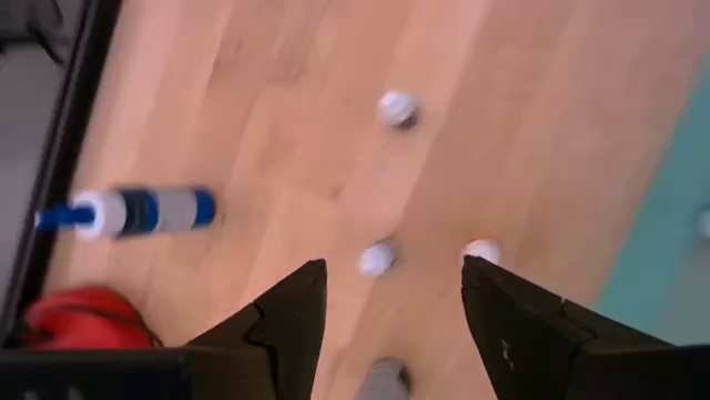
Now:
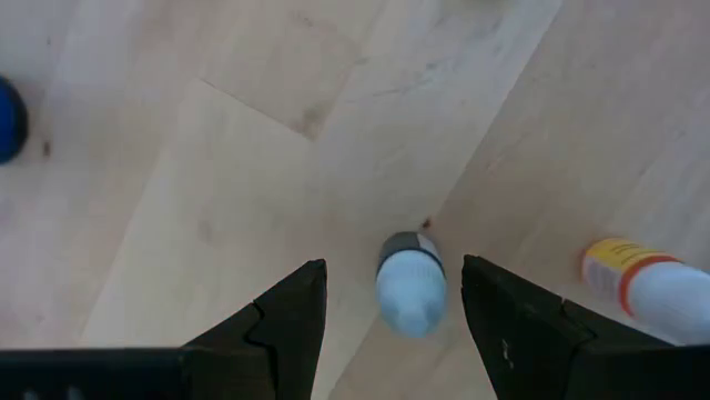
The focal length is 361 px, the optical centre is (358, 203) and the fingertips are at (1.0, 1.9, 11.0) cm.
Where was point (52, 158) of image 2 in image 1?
[225, 223]
